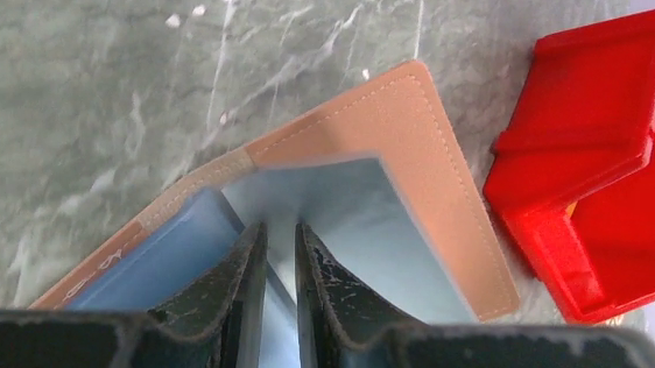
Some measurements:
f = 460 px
Q1. To grab the red bin at [571, 186], do I steer left or right?
A1. Right.

Q2. Robot, how far forward along the gripper's axis is the red bin at [571, 186] from your fingertips in centimetres?
A2. Roughly 6.1 cm.

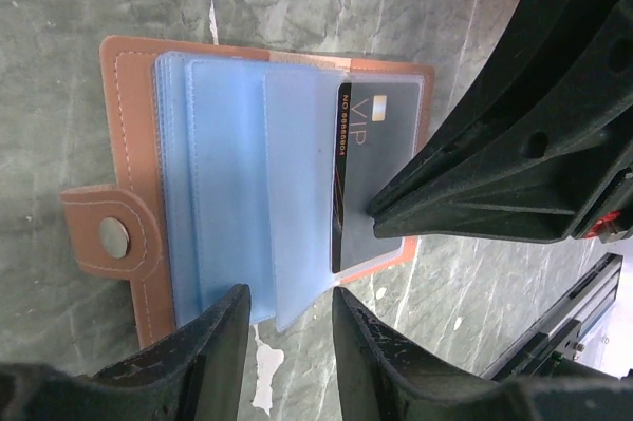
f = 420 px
Q3. To grab the black VIP card, do I steer left or right?
A3. Right.

Q4. Robot, how far forward along the gripper's axis is the black VIP card from your fingertips in centimetres?
A4. Roughly 8.2 cm.

